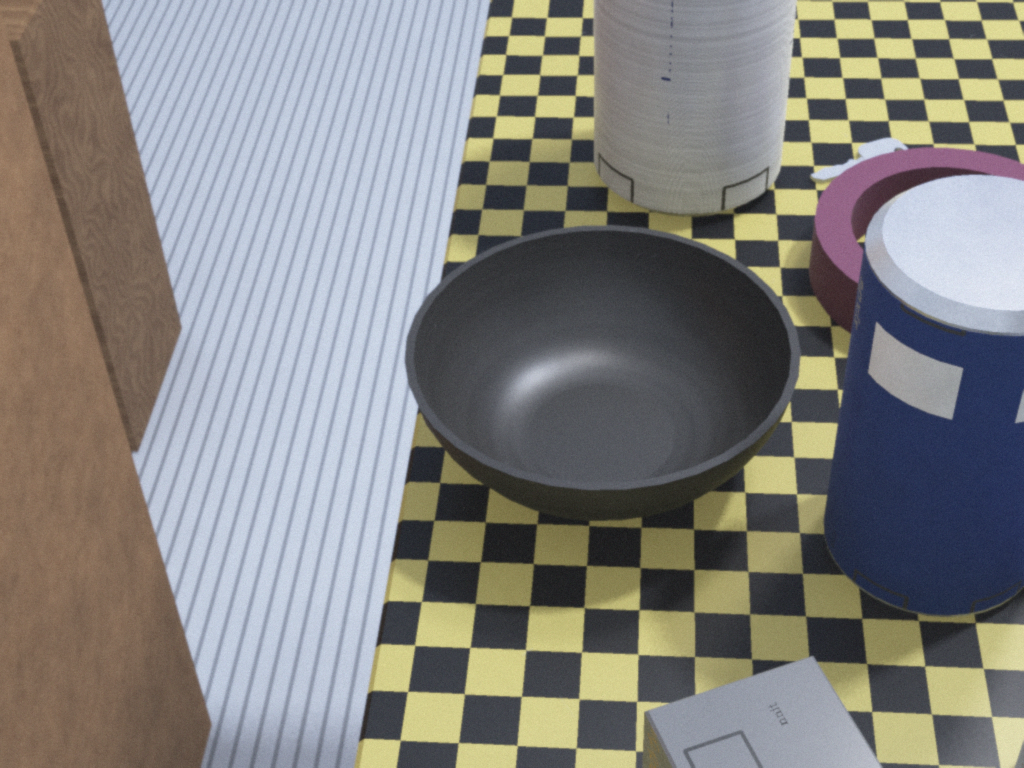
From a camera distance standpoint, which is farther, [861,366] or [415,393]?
[415,393]

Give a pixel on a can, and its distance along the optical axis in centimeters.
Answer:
[935,403], 41.1 centimeters

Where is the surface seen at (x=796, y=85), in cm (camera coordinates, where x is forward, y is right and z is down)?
(68.8, 12.7, -13.3)

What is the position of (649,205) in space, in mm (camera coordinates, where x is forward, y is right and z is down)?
(616, 55, -71)

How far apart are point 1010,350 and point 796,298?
193mm

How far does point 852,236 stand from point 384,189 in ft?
5.501

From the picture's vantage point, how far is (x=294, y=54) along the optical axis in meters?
2.480

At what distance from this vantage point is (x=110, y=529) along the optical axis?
4.063ft

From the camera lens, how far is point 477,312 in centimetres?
54.0

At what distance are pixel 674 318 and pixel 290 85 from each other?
6.428 ft

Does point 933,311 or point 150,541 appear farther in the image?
point 150,541

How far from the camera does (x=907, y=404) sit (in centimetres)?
41.7

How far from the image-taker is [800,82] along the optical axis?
27.17 inches

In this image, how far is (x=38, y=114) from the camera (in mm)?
1510

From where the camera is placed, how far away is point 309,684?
158.2 cm

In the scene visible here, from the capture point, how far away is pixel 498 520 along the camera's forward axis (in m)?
0.507

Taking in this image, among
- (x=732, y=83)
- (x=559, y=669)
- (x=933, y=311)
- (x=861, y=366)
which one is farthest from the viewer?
(x=732, y=83)

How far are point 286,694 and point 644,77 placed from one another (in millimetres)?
1121
